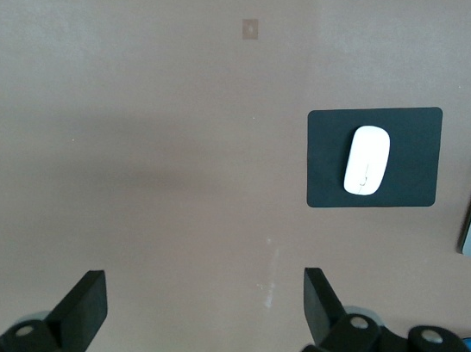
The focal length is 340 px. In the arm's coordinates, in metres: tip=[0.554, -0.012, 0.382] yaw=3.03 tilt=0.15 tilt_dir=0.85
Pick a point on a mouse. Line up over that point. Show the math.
Mouse: pixel (366, 160)
Going straight down, the gripper lands at: (242, 137)
Error right in the image ≈ 0.192 m
Error up in the image ≈ -0.034 m
Image right, in the arm's axes = (cos(yaw), sin(yaw)) = (cos(3.03), sin(3.03)) = (-0.994, 0.111)
Image up, in the arm's axes = (-sin(yaw), cos(yaw)) = (-0.111, -0.994)
Move = error right × image right + error up × image up = 0.192 × (-0.994, 0.111) + (-0.034) × (-0.111, -0.994) = (-0.187, 0.055) m
Target = tip + move = (0.554, -0.012) + (-0.187, 0.055) = (0.367, 0.043) m
Distance to move = √((-0.187)² + 0.055²) = 0.195 m
Already lined up (within 0.02 m)? 0.195 ≥ 0.02, so no
